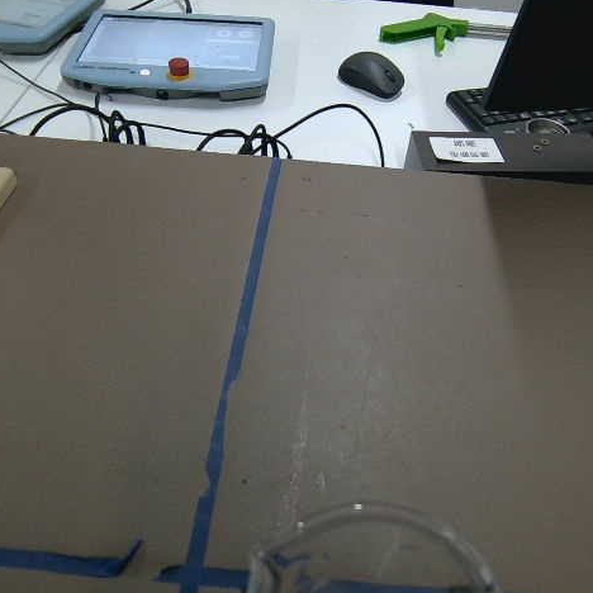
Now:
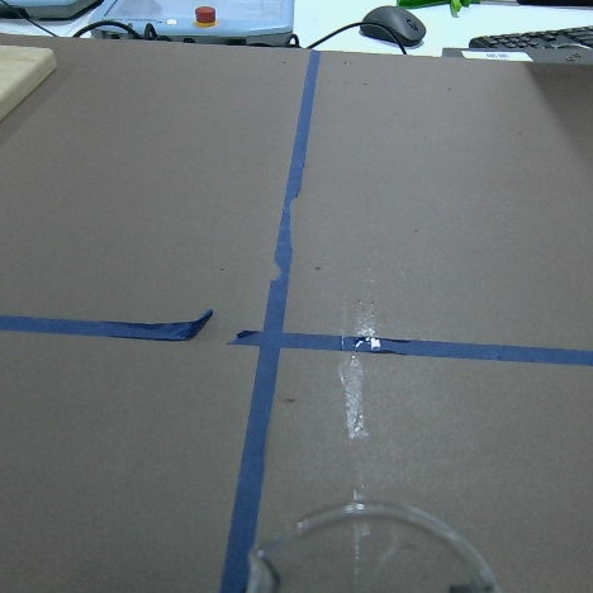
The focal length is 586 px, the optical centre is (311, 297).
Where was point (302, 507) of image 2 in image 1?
out of view
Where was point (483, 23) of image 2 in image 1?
[464, 67]
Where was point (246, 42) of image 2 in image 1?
[220, 97]
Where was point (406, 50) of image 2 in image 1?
[381, 104]
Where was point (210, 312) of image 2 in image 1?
[139, 542]
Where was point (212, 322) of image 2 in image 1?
[140, 554]
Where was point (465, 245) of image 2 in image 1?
[386, 448]
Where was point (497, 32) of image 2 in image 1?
[476, 83]
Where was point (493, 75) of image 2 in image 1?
[449, 198]
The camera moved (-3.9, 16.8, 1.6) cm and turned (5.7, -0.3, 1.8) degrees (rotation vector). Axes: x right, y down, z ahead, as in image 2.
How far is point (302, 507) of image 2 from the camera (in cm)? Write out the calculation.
In image 1: out of view, so can't triangulate
Depth ≈ 22.8 cm
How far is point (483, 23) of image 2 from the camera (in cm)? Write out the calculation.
In image 1: (464, 67)
Lens distortion: small
Without the rotation = (464, 67) rotated by (-5.7, 0.3, -1.8) degrees = (456, 127)
Disparity in y = 127 − 23 = 104 px
Pixels from centre = 127 − 297 = -170 px
Depth = (focal length × move down − pixels from centre × move ahead) / disparity = (586 × 16.8 − (-170) × 1.6) / 104 = (9844.8 − (-272)) / 104 = 10116.8 / 104 = 97.3 cm
